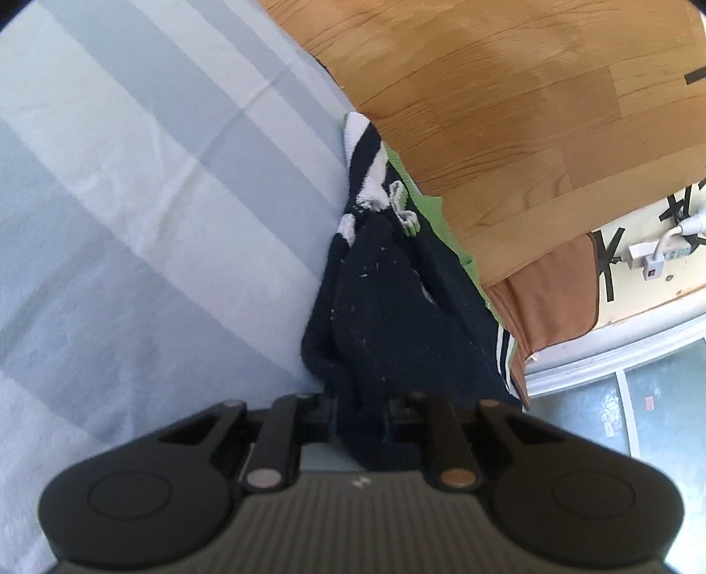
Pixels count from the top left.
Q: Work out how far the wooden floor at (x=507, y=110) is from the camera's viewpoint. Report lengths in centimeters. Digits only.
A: 34.0
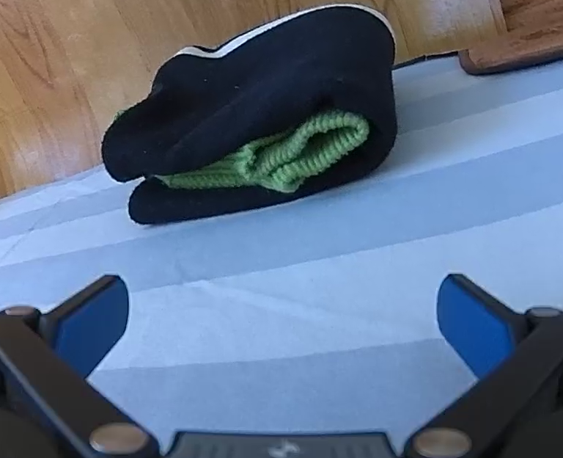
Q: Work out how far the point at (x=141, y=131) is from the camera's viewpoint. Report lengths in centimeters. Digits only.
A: 31.7
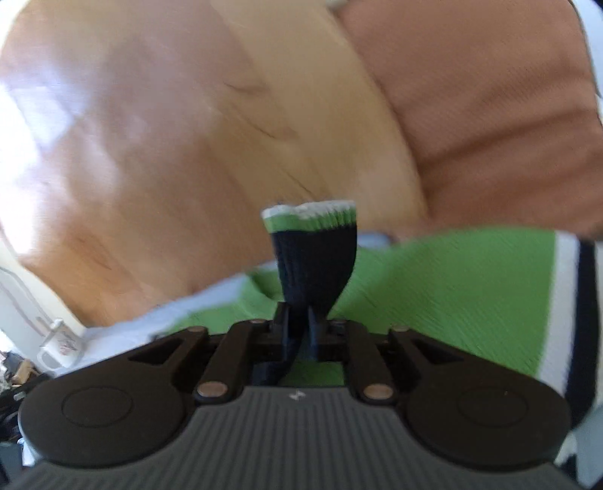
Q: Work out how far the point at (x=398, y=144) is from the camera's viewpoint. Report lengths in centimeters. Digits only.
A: 20.2
